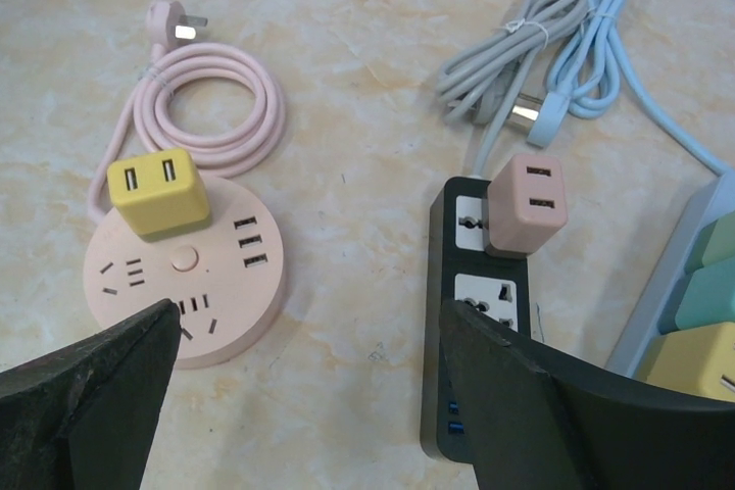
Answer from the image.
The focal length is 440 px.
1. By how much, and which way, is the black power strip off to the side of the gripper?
9.3 centimetres to the right
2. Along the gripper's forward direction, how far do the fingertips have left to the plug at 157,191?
7.2 centimetres
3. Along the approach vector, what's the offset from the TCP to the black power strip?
6.2 centimetres
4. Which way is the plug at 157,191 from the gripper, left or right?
left
